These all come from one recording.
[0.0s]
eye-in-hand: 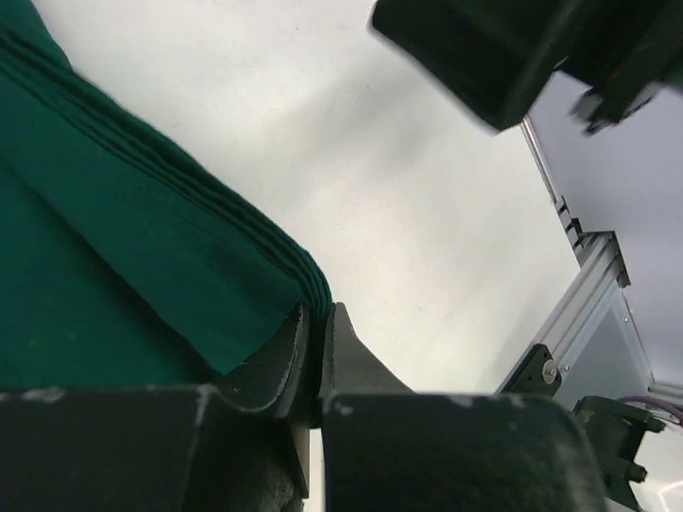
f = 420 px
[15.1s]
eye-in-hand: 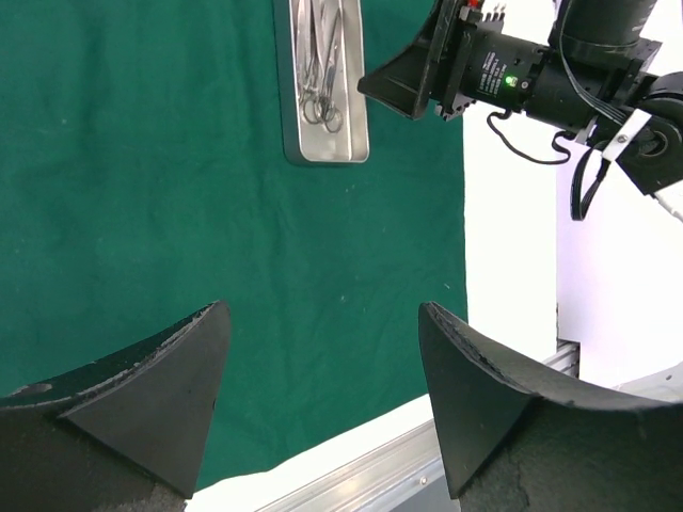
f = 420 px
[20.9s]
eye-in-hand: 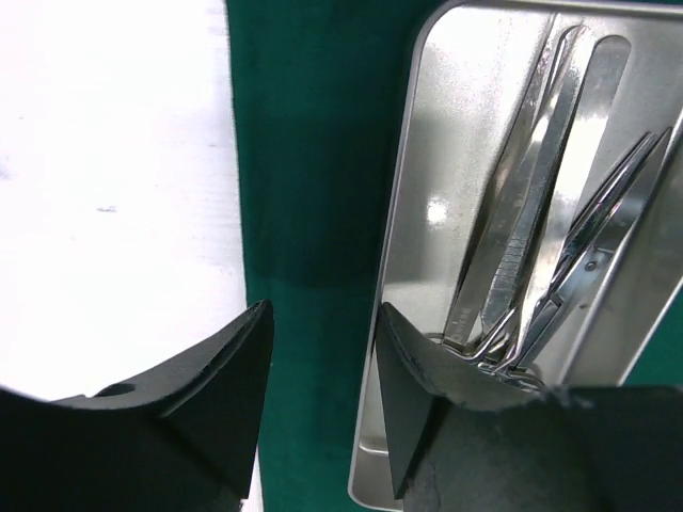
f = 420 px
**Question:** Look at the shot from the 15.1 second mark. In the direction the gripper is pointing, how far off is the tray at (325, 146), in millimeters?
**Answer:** approx. 289 millimeters

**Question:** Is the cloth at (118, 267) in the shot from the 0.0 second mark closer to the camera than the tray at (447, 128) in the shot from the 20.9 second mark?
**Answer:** no

